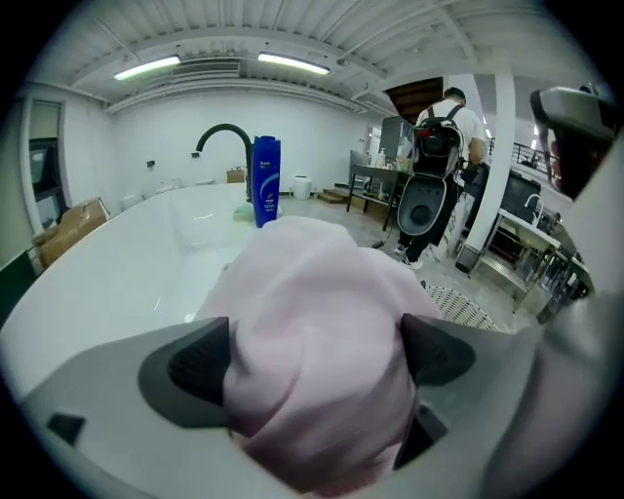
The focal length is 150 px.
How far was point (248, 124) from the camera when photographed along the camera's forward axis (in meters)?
2.490

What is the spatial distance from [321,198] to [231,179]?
6.751 feet

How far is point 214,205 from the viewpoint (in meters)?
1.026

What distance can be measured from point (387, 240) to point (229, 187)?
5.970 feet

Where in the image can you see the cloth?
(322,342)

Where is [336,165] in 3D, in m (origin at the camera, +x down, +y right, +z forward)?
(-2.337, 0.607, 3.809)

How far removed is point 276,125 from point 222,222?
3.077 metres

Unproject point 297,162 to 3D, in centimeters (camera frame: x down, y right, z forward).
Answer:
(-214.8, -43.4, 336.8)

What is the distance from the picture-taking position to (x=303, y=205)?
2.934 m

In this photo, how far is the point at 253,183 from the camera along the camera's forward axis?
0.841ft

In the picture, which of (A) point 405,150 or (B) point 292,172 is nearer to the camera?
(A) point 405,150

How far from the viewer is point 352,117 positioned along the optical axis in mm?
3232

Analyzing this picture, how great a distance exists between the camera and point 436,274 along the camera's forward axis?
1.203 m

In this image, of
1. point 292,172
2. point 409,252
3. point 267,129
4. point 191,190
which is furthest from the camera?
point 292,172

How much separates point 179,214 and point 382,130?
3.507 meters

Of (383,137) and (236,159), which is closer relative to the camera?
(383,137)

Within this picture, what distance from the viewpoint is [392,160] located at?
7.649 ft

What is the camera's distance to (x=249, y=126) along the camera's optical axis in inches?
99.15
